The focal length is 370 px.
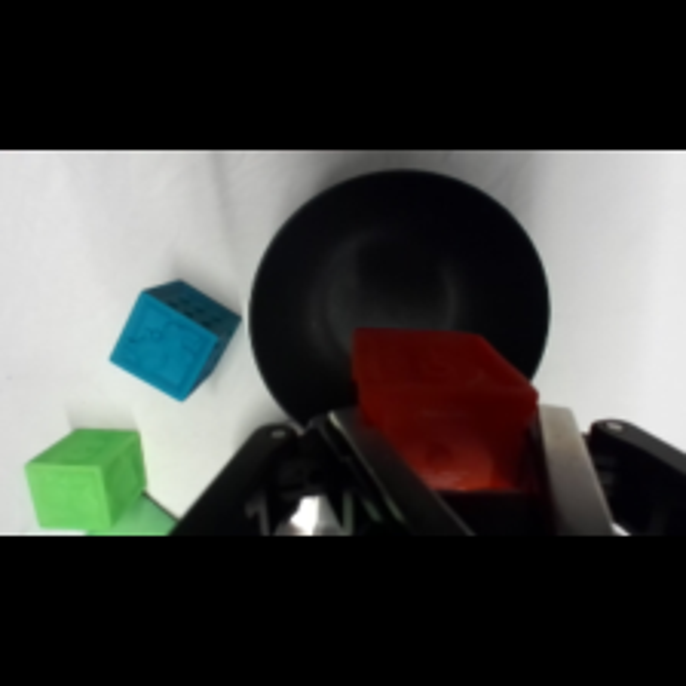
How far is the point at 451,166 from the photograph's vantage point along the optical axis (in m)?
0.250

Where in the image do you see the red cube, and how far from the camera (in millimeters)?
(445, 405), 106 millimeters

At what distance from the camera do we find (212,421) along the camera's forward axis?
12.10 inches

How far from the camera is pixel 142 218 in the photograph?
0.269m

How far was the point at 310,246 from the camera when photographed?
0.239 metres

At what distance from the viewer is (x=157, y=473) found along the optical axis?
0.323 metres

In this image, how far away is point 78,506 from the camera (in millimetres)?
275

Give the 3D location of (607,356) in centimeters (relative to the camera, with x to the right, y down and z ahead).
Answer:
(19.6, 0.7, 27.6)

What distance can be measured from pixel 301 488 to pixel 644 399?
0.297m

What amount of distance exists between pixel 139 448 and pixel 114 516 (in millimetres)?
53

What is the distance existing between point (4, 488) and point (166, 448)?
16.3 centimetres

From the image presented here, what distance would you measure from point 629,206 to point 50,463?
0.444 m

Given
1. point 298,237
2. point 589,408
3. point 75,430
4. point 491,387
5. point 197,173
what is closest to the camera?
point 491,387

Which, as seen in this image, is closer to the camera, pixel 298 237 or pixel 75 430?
pixel 298 237

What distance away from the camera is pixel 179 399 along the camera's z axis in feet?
0.811

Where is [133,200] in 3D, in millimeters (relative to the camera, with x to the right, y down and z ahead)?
(-151, -106, 266)

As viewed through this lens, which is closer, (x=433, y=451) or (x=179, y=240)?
(x=433, y=451)

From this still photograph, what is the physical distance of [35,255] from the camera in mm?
280
